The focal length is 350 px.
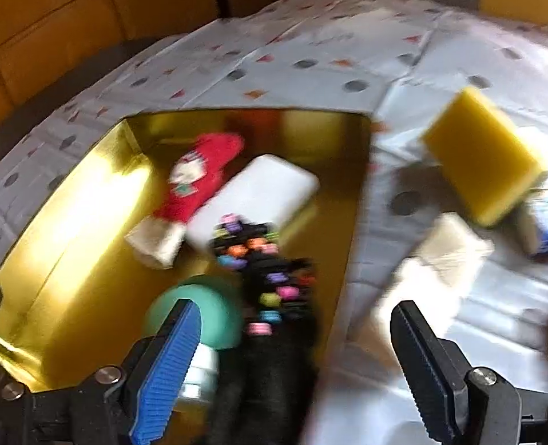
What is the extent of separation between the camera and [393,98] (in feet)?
1.19

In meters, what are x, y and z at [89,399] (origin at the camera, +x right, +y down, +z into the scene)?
(-0.043, 0.041, 0.066)

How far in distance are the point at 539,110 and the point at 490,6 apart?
51.2 centimetres

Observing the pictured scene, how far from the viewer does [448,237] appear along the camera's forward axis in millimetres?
205

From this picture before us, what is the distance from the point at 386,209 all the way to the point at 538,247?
125mm

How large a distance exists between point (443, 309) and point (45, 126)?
26.00 inches

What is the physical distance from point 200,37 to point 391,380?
682 mm

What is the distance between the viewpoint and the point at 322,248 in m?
0.25

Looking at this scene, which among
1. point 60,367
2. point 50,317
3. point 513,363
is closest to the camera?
point 513,363

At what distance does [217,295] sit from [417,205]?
169mm

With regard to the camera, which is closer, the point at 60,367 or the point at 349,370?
the point at 349,370

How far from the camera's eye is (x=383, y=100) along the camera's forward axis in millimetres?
362

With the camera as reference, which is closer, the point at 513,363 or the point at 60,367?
the point at 513,363

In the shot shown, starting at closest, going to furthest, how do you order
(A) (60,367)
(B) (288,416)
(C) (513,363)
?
(B) (288,416), (C) (513,363), (A) (60,367)

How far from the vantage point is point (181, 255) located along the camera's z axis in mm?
275

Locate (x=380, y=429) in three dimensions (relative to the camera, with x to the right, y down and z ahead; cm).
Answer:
(5.8, 11.6, 16.6)

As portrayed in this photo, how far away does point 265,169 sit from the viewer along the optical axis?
282 mm

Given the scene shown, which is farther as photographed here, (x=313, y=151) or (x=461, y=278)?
(x=313, y=151)

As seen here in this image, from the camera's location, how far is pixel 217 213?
0.26 metres

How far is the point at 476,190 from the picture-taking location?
0.750ft

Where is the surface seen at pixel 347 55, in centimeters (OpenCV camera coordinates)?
(10.2, -23.6, 45.1)

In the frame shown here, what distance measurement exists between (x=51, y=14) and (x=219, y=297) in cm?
93.3

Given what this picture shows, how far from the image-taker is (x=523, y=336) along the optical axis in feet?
0.59
